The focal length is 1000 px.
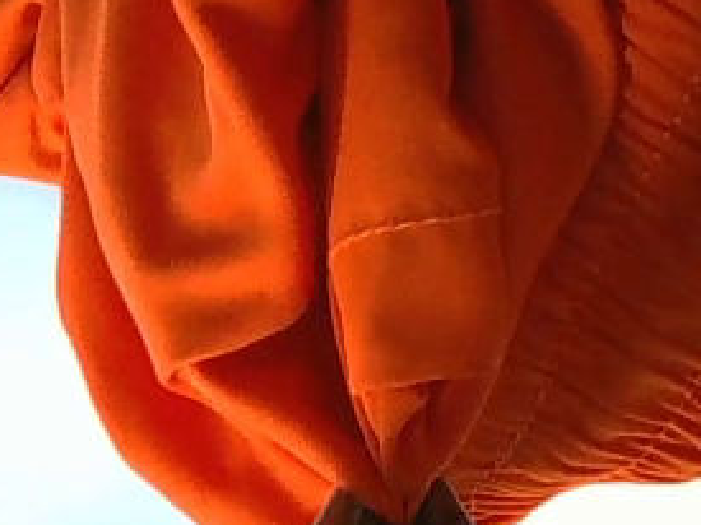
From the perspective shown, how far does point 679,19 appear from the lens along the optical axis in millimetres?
111

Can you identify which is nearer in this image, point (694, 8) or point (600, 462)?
point (694, 8)

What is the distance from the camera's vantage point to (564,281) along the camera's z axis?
129mm

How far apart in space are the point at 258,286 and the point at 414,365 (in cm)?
2.6

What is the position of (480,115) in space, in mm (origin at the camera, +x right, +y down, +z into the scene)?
(16, -17, 123)

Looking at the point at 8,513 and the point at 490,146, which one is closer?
the point at 490,146

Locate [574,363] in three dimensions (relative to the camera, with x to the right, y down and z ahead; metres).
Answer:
(0.030, 0.014, 0.132)

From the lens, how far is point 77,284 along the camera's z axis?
6.64 inches

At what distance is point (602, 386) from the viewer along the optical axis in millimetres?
132

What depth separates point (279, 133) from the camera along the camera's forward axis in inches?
5.11

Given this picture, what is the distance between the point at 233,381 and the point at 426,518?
1.41 inches

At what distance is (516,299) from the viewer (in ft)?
0.409

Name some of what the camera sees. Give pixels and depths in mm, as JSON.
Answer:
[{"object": "cloth", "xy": [345, 151], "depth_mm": 123}]

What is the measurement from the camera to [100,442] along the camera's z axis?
60.8 cm

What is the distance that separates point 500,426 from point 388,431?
0.064 ft

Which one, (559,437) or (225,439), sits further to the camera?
(225,439)

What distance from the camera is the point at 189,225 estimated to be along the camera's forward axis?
139 mm
